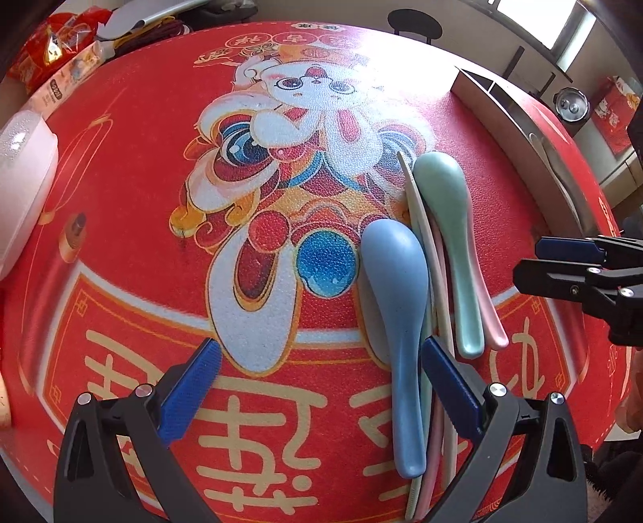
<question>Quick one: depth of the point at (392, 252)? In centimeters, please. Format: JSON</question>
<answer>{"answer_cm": 12.2}</answer>
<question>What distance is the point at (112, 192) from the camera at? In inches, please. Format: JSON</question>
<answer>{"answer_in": 5.5}</answer>
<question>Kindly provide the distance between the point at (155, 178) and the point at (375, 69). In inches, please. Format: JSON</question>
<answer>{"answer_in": 10.9}</answer>
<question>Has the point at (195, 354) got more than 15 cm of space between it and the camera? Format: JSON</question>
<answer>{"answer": false}</answer>
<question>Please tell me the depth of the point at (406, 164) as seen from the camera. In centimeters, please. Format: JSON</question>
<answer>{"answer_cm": 15.2}</answer>
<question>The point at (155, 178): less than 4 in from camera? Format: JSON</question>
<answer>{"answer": false}</answer>
